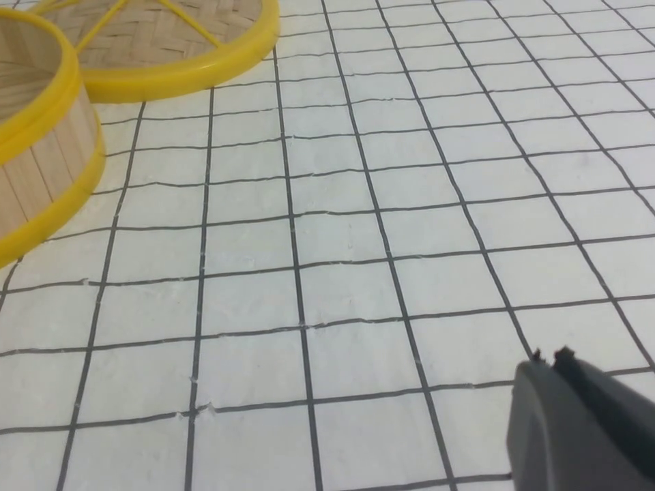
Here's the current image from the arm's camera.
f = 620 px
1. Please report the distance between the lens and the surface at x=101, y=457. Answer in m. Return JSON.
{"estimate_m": 0.233}
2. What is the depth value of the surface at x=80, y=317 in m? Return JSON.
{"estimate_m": 0.287}
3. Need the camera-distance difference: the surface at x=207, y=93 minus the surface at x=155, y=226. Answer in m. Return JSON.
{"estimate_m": 0.102}
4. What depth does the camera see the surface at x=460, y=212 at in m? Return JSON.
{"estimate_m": 0.330}
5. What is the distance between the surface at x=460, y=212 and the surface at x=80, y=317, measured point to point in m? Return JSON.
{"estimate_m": 0.198}
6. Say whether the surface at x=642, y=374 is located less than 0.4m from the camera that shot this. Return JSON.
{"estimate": true}
